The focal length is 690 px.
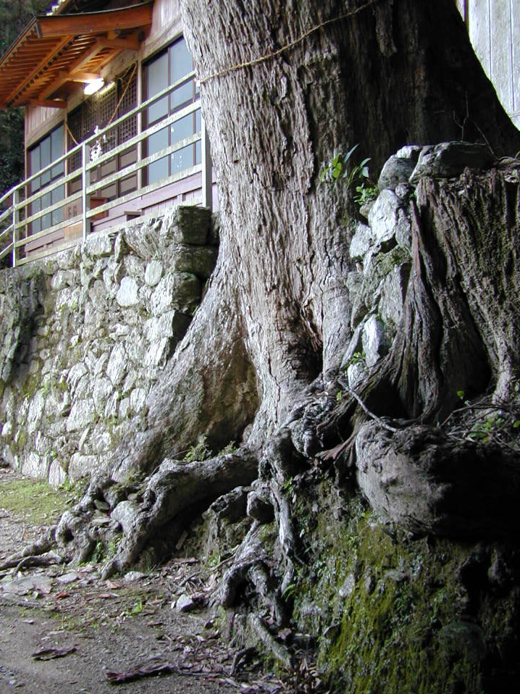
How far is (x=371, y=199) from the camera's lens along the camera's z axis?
4346mm

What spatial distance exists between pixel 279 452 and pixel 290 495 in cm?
24

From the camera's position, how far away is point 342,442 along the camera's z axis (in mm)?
3232

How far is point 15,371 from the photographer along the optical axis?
10.9 m

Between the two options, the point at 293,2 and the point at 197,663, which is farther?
the point at 293,2

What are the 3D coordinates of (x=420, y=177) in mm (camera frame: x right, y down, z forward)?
(791, -834, 3403)

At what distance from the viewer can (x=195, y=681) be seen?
3.25 m

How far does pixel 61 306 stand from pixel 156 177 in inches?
114

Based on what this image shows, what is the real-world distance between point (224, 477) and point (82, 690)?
6.76ft

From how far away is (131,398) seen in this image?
7488mm

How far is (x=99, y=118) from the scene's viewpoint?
13620 millimetres

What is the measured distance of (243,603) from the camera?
3639mm

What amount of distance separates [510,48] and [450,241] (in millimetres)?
3445

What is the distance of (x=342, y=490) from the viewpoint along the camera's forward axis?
10.6 ft

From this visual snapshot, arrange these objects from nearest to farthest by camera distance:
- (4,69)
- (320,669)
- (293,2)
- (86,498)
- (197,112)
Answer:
(320,669), (293,2), (86,498), (197,112), (4,69)

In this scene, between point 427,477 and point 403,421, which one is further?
point 403,421

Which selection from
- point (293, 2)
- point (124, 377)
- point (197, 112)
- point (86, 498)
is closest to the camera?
point (293, 2)

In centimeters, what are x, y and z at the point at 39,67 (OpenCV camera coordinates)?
(-399, -505, 1246)

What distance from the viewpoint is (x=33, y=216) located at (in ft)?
38.8

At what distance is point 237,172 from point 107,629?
3149 millimetres

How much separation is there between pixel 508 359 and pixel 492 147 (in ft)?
6.43

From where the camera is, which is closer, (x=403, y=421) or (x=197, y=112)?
(x=403, y=421)

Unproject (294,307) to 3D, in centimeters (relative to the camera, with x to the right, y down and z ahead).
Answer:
(25, -29, 498)
